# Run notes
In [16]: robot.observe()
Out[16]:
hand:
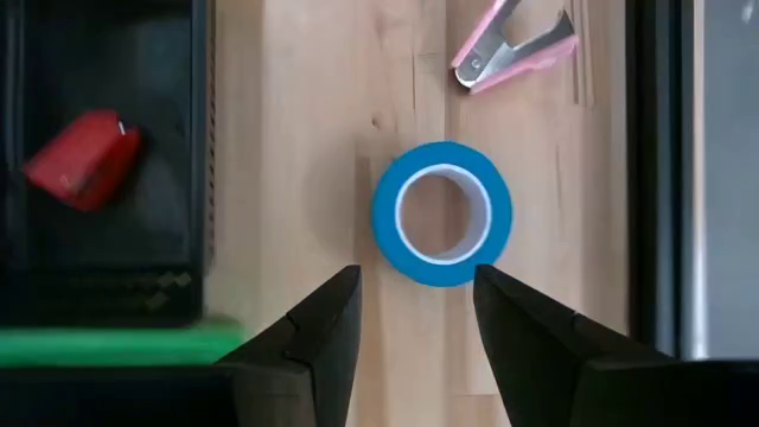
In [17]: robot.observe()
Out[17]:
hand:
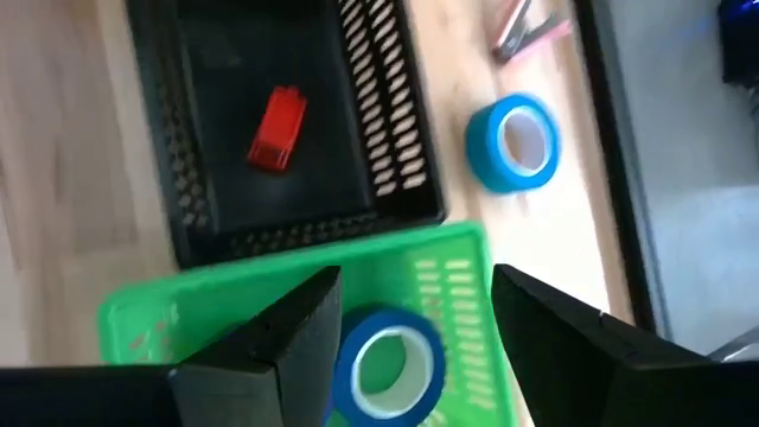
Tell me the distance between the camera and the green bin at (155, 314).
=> 15.2 centimeters
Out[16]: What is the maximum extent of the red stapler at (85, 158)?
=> 4.0 centimeters
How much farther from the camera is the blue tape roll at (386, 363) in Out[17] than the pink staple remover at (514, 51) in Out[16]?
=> 3.5 centimeters
